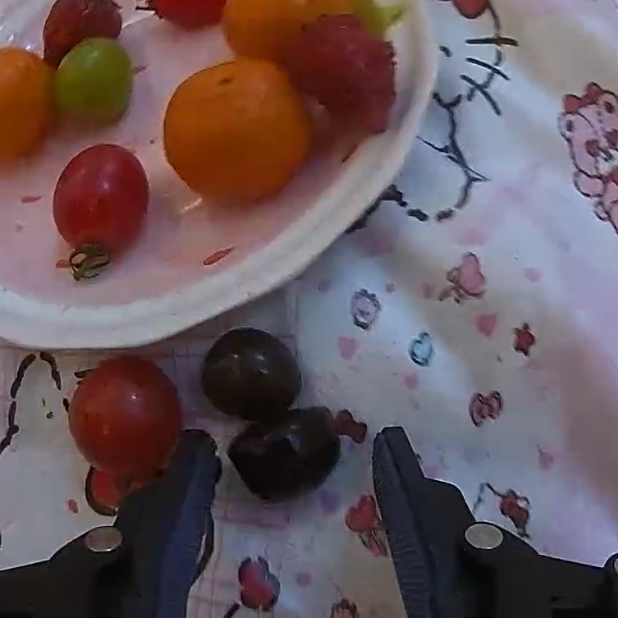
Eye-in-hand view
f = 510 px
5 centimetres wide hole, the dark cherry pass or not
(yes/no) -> Yes
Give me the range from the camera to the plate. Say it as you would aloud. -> Twelve centimetres
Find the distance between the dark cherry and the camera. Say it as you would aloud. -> Eleven centimetres
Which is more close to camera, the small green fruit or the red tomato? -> The red tomato
